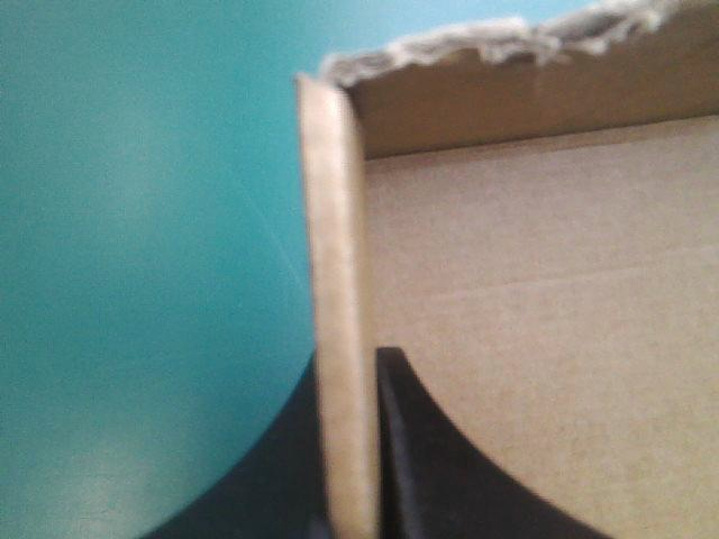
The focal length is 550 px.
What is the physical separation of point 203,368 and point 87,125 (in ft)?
0.56

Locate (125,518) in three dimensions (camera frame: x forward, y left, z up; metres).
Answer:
(0.278, 0.114, -0.137)

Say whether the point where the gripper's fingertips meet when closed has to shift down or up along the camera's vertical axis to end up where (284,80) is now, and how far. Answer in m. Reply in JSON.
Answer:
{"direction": "up", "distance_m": 0.132}

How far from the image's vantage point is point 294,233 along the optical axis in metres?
0.32

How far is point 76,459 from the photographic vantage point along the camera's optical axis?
287 millimetres

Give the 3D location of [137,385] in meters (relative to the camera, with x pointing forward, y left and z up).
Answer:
(0.297, 0.116, -0.076)

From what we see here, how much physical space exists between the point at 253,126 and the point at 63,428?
0.642 ft

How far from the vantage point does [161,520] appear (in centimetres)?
27.8

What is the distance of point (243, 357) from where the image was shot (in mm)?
297

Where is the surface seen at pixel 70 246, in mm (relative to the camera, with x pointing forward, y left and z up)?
(324, 165, -3)

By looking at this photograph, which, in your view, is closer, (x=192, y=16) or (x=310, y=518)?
(x=310, y=518)

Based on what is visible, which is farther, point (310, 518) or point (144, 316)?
point (144, 316)

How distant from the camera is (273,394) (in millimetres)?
291

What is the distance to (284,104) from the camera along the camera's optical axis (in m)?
0.34

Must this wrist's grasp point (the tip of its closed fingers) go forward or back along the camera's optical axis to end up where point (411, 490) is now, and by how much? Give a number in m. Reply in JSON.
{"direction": "back", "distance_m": 0.052}

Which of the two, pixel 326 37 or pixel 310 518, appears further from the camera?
pixel 326 37

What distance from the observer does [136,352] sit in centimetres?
30.3

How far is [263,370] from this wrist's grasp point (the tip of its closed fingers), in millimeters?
185

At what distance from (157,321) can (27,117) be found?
0.16 m

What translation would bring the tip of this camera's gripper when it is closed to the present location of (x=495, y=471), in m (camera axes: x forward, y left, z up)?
(-0.047, -0.017, 0.002)

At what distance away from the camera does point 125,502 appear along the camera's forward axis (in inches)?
11.02

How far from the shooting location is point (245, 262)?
31.3cm

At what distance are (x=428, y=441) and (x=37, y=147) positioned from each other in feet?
1.14

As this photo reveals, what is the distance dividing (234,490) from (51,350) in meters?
0.28
